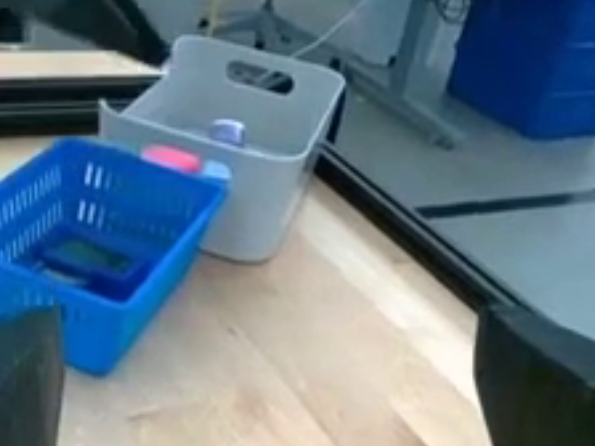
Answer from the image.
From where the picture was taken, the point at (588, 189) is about 309 centimetres away.
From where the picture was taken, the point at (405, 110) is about 329 centimetres away.
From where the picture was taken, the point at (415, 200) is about 273 centimetres away.
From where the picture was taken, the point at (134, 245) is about 54 centimetres away.
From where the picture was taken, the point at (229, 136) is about 66 centimetres away.
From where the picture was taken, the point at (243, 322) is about 50 centimetres away.
